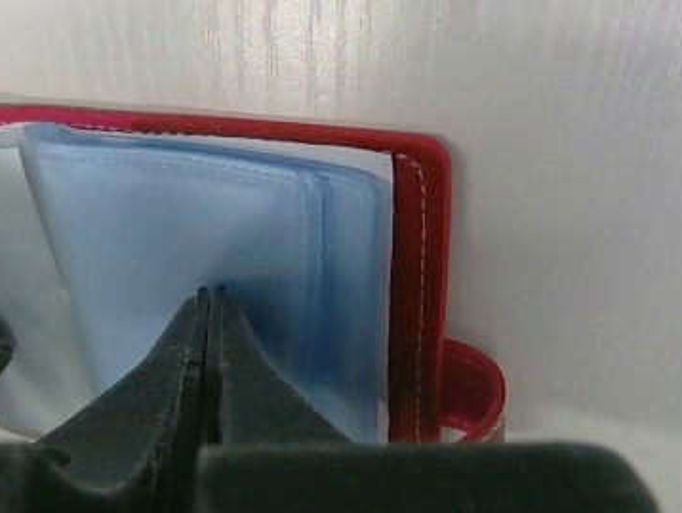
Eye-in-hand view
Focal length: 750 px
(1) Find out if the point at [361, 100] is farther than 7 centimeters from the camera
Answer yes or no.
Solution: yes
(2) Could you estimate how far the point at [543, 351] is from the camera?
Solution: roughly 13.8 centimeters
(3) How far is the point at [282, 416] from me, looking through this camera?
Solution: roughly 8.8 centimeters
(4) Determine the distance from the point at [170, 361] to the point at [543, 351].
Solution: roughly 6.7 centimeters
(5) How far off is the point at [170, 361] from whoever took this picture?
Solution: roughly 10.7 centimeters
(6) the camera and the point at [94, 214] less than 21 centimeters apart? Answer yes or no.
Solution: yes
